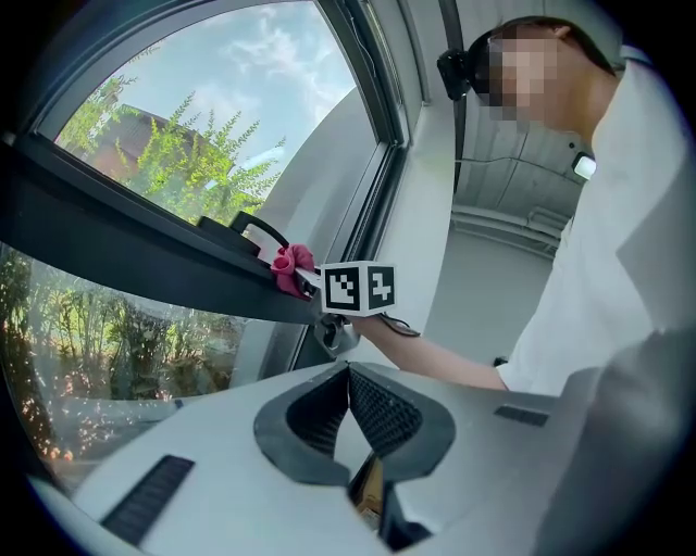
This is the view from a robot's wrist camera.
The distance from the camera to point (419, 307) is 18.1 in.
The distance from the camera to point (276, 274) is 10.9 in.
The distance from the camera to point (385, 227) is 22.5 in.
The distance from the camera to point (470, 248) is 70.7 in.
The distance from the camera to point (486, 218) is 58.2 in.
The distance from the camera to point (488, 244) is 66.9 in.
